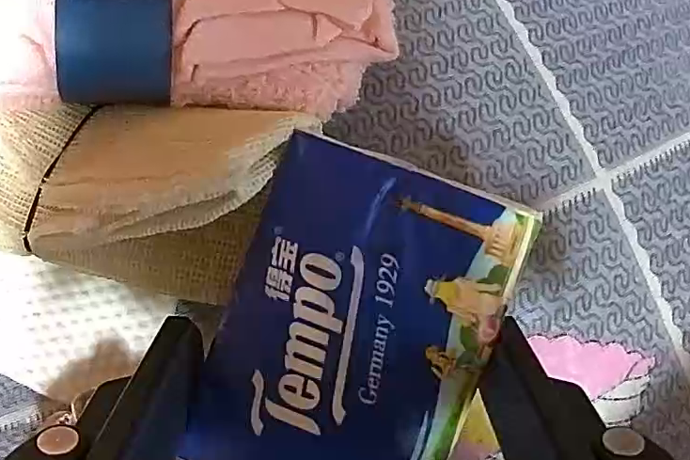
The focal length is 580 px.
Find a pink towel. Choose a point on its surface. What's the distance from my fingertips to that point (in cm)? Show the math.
Where the fingertips would meet: pixel (343, 332), depth ~ 12.9 cm
Pink towel: pixel (280, 23), depth ~ 12.3 cm
Forward = object depth - fingertip depth = 12.3 - 12.9 = -0.6 cm
Right of the fingertips ~ -1.4 cm
Down from the fingertips ~ -6.9 cm
Total distance = sqrt(forward**2 + right**2 + down**2) = sqrt((-0.6)**2 + (-1.4)**2 + (-6.9)**2) = 7.1 cm
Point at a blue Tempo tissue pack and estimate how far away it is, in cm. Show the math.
Position in the image: (379, 273)
Edge pixels: (233, 292), (476, 382)
Size in the image = sqrt((476 - 233)**2 + (382 - 292)**2) = 259 px
True size ~ 5.0 cm
Depth = focal length * true size / size in the image = 580 * 5.0 / 259 = 11.2 cm
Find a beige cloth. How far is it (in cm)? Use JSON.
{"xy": [149, 197], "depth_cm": 11.4}
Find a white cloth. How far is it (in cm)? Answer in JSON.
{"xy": [55, 328], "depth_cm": 13.7}
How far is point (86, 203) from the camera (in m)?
0.113
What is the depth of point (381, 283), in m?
0.106
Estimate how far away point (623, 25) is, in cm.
17.5
